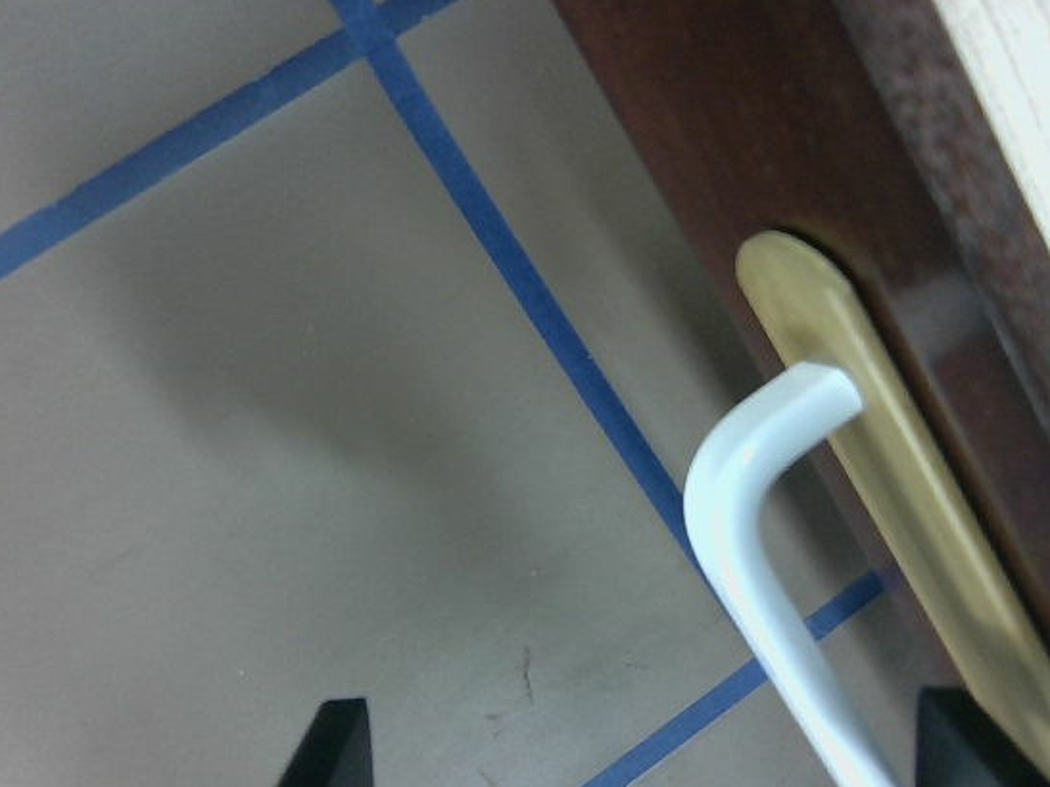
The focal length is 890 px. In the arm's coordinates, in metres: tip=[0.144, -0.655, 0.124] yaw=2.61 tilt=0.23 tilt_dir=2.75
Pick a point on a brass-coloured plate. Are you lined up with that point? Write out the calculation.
Brass-coloured plate: pixel (814, 319)
Going straight down, the gripper lands at: (517, 546)
Error right in the image ≈ 0.030 m
Error up in the image ≈ 0.070 m
Image right, in the arm's axes = (cos(yaw), sin(yaw)) = (cos(2.61), sin(2.61)) = (-0.862, 0.507)
Image up, in the arm's axes = (-sin(yaw), cos(yaw)) = (-0.507, -0.862)
Move = error right × image right + error up × image up = 0.030 × (-0.862, 0.507) + 0.070 × (-0.507, -0.862) = (-0.061, -0.045) m
New position = tip + move = (0.144, -0.655) + (-0.061, -0.045) = (0.083, -0.700) m
Length of the move = √((-0.061)² + (-0.045)²) = 0.076 m
Lined up (within 0.02 m)? 0.076 ≥ 0.02, so no
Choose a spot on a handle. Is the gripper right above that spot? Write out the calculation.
Handle: pixel (784, 419)
Going straight down, the gripper lands at: (517, 546)
Error right in the image ≈ 0.024 m
Error up in the image ≈ 0.054 m
Image right, in the arm's axes = (cos(yaw), sin(yaw)) = (cos(2.61), sin(2.61)) = (-0.862, 0.507)
Image up, in the arm's axes = (-sin(yaw), cos(yaw)) = (-0.507, -0.862)
Move = error right × image right + error up × image up = 0.024 × (-0.862, 0.507) + 0.054 × (-0.507, -0.862) = (-0.048, -0.034) m
New position = tip + move = (0.144, -0.655) + (-0.048, -0.034) = (0.096, -0.689) m
Length of the move = √((-0.048)² + (-0.034)²) = 0.059 m
Lined up (within 0.02 m)? 0.059 ≥ 0.02, so no
